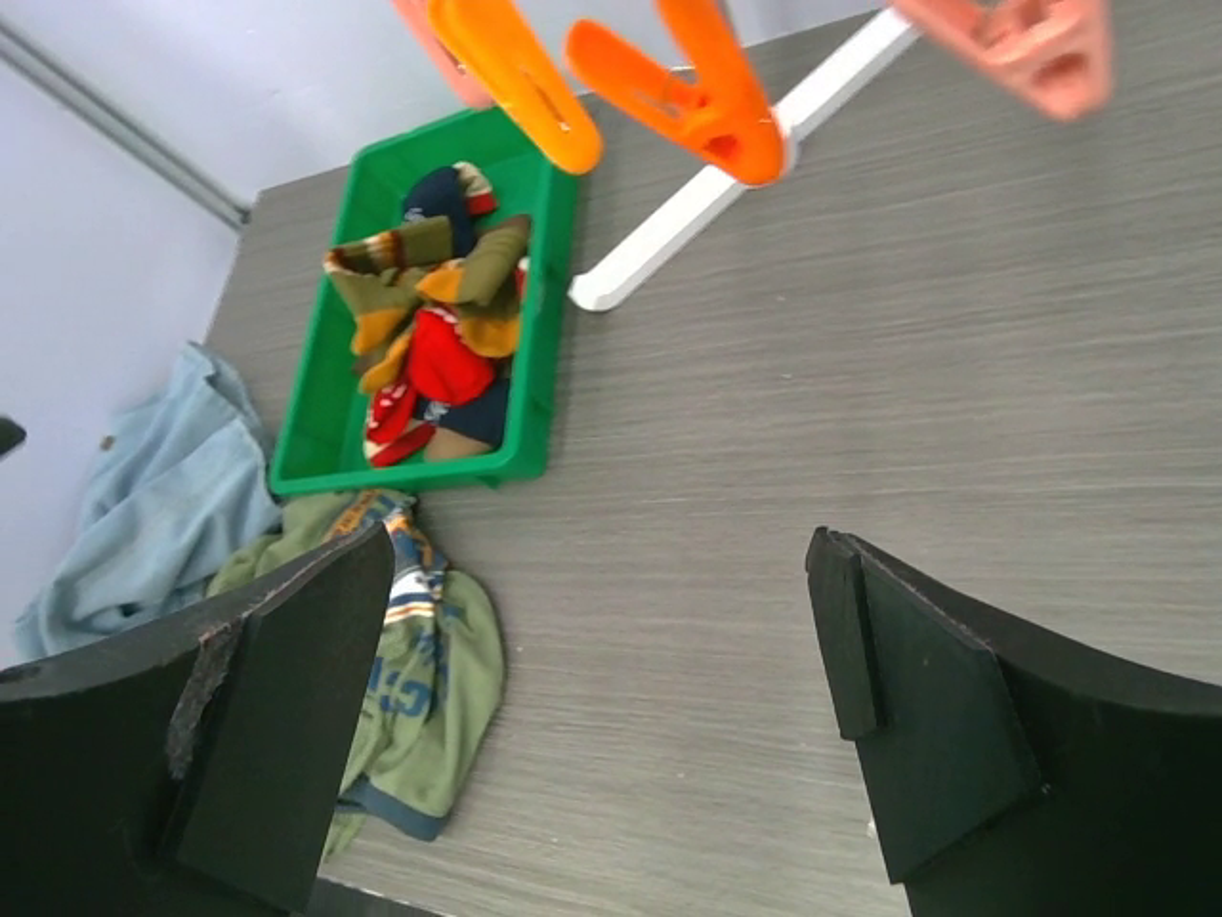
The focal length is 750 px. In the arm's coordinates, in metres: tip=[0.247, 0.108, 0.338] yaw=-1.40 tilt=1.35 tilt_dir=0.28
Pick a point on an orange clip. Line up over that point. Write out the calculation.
Orange clip: pixel (718, 115)
Going straight down, the gripper lands at: (875, 721)
Offset right in the image: about 0.035 m, after correcting for the viewing angle (in raw pixels, the point is left of the landing spot)
Offset up in the image: about 0.090 m
Image right, in the arm's axes = (cos(yaw), sin(yaw)) = (cos(-1.40), sin(-1.40)) = (0.170, -0.985)
Image up, in the arm's axes = (-sin(yaw), cos(yaw)) = (0.985, 0.170)
Move = offset right * image right + offset up * image up = 0.035 * (0.170, -0.985) + 0.090 * (0.985, 0.170) = (0.095, -0.019) m
New position = tip + move = (0.247, 0.108) + (0.095, -0.019) = (0.342, 0.089) m
Distance to move = sqrt(0.095^2 + (-0.019)^2) = 0.097 m
Already lined up (within 0.02 m)? 0.097 >= 0.02, so no
